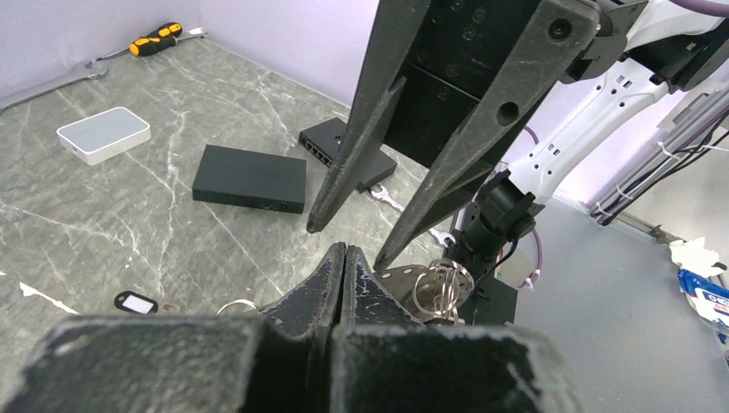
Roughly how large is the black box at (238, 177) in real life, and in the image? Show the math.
Physical span ≈ 15.5 cm
Endpoints: (198, 171), (304, 188)
Span in pixels = √((304 − 198)² + (188 − 171)²) = 107 px
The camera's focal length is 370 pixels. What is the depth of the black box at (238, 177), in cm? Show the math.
Distance = focal length × physical span ÷ span in pixels = 370 × 15.5 ÷ 107 = 53.6 cm
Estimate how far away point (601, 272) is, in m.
0.679
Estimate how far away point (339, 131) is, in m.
0.703
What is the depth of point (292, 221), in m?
0.558
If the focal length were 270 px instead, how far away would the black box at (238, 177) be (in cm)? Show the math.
Distance = focal length × physical span ÷ span in pixels = 270 × 15.5 ÷ 107 = 39.1 cm
